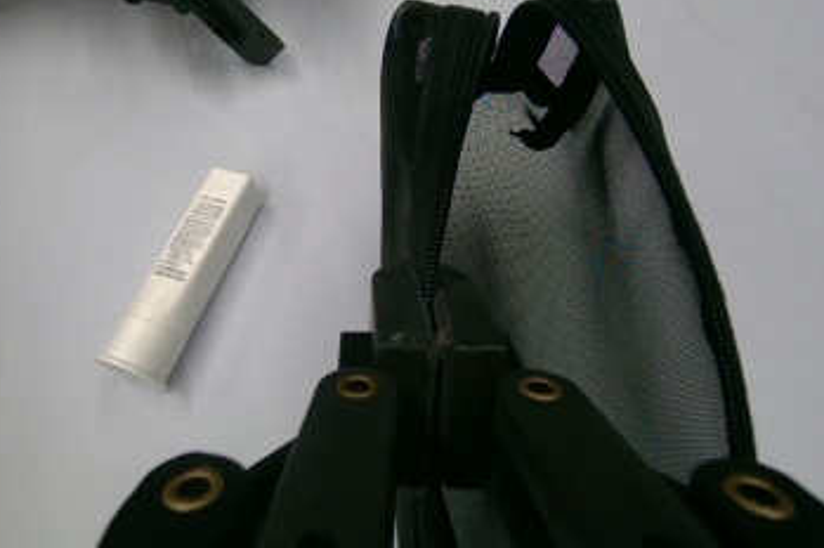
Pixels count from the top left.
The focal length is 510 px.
> Is the white tube at (x=145, y=350)'s width bigger than 5 centimetres?
No.
> What is the real-world size of the white tube at (x=145, y=350) at its longest? (in cm)
8.6 centimetres, roughly.
